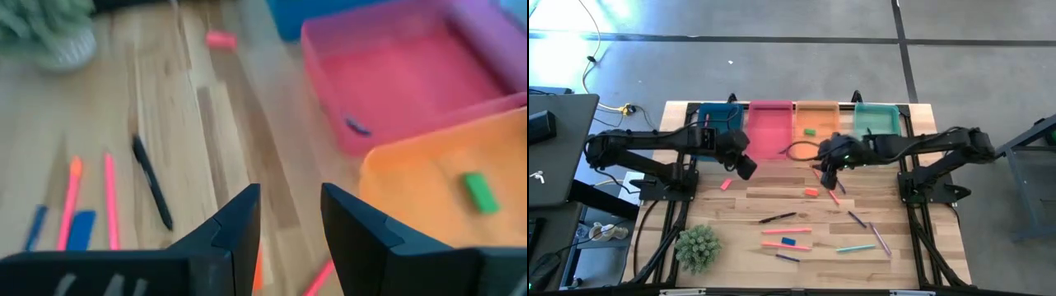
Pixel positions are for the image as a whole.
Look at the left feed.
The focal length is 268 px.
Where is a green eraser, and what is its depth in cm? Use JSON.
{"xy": [478, 191], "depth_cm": 29.9}
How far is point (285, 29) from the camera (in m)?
0.413
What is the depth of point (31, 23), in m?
0.333
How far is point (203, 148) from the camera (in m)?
0.351
